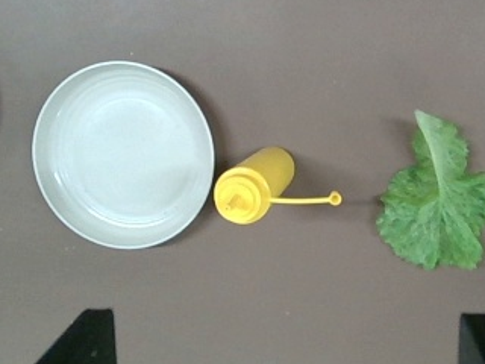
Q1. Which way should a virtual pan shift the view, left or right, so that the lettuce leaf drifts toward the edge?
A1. Left.

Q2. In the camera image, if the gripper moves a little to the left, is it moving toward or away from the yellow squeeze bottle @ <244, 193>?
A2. Toward.

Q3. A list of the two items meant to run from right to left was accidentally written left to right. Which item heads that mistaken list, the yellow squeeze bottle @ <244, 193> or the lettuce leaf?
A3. The yellow squeeze bottle.

